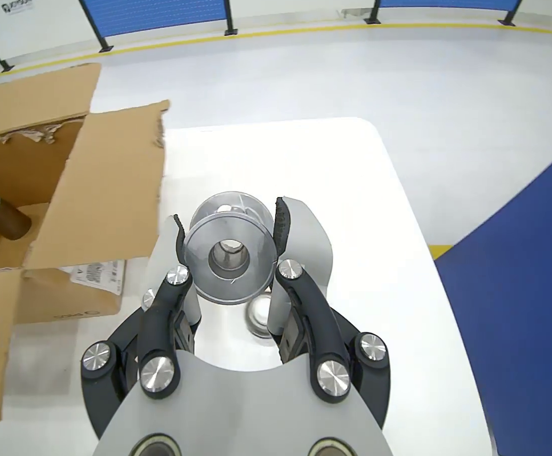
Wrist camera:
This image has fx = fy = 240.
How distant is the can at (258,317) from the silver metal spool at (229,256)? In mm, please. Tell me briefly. Just about 215 millimetres.
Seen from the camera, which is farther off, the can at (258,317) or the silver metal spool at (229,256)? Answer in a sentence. The can is deeper.
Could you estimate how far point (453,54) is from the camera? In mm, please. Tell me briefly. Somewhere near 2017 millimetres.
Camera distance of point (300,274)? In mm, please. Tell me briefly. Around 89 millimetres.
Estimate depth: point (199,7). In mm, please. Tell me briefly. Somewhere near 2147 millimetres.
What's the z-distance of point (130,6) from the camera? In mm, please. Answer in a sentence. I'd estimate 2066 millimetres.
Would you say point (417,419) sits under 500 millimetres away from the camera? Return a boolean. true
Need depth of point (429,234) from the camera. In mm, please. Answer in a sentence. It's about 1101 millimetres away.
